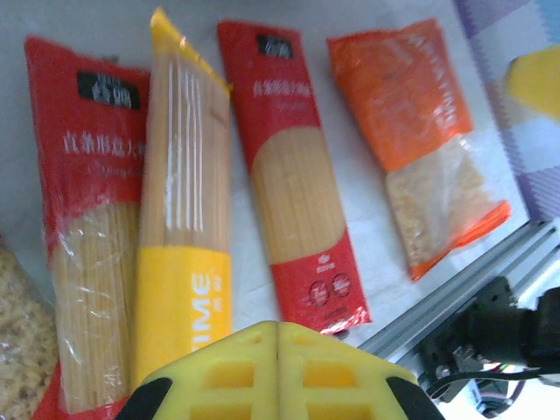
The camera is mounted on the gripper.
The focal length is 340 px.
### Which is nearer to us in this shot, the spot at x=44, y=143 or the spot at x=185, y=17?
the spot at x=44, y=143

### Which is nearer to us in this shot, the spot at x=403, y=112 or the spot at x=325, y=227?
the spot at x=325, y=227

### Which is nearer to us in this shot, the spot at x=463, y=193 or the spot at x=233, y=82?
the spot at x=233, y=82

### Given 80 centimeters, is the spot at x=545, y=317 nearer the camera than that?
yep

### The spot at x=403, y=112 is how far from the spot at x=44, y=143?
approximately 32.0 centimeters

